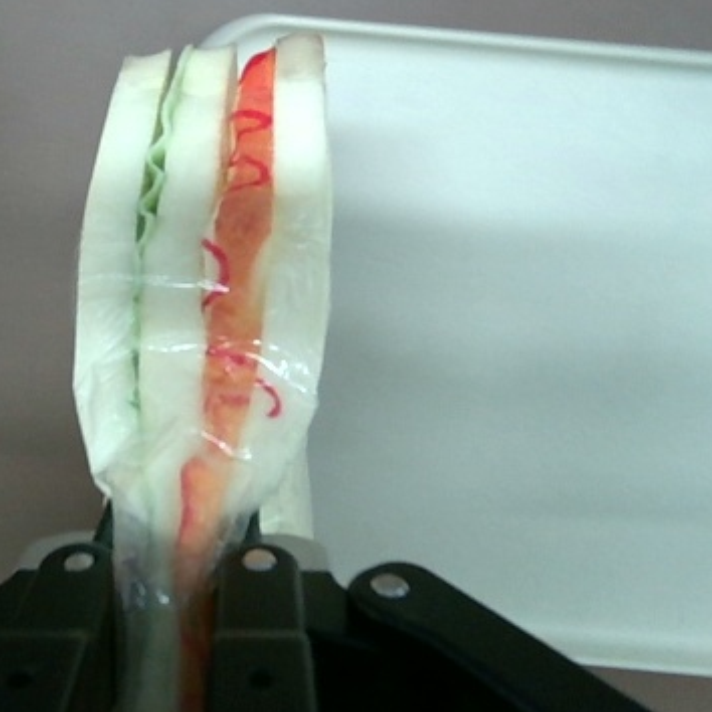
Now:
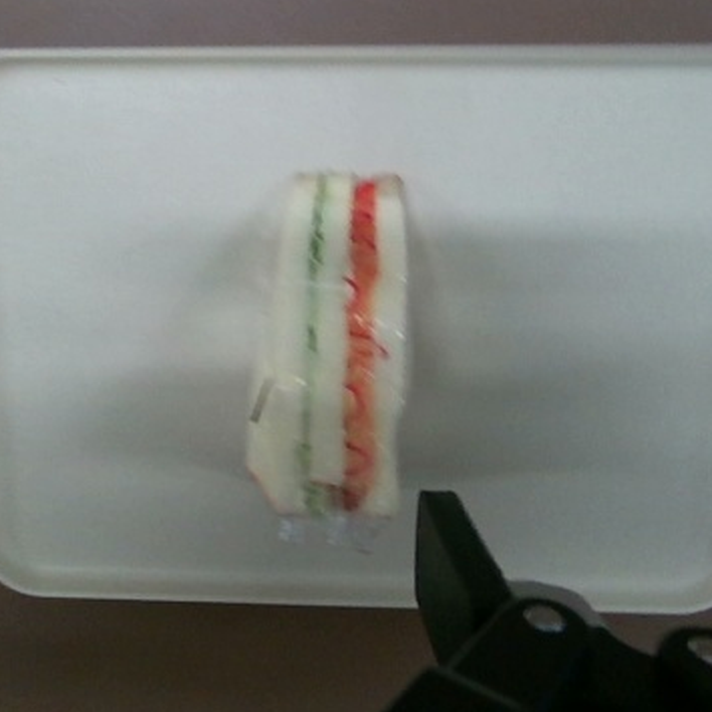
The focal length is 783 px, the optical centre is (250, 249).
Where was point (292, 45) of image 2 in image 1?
[602, 41]
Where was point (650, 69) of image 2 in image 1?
out of view
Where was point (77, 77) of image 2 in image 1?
[352, 54]
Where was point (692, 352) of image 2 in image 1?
out of view
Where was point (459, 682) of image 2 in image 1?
on the gripper
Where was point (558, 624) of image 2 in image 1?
on the gripper
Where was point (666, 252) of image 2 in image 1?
out of view
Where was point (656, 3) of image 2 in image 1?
out of view
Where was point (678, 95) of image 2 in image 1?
out of view
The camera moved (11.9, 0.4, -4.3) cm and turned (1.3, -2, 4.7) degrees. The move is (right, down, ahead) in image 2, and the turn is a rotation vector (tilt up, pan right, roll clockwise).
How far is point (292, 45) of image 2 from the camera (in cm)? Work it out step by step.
Match in image 1: (602, 41)
Lens distortion: small
Without the rotation = (602, 41) rotated by (-1.3, 2, -4.7) degrees = (615, 27)
Disparity in x = 615 - 292 = 323 px
Pixels from centre = 615 - 250 = 365 px
Depth = (focal length * move right - pixels from centre * move ahead) / disparity = (783 * 11.9 - 365 * (-4.3)) / 323 = (9317.7 - (-1569.5)) / 323 = 10887.2 / 323 = 33.7 cm
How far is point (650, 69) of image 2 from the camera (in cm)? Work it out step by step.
Match in image 1: out of view, so can't triangulate
Depth by eye ≈ 33.0 cm
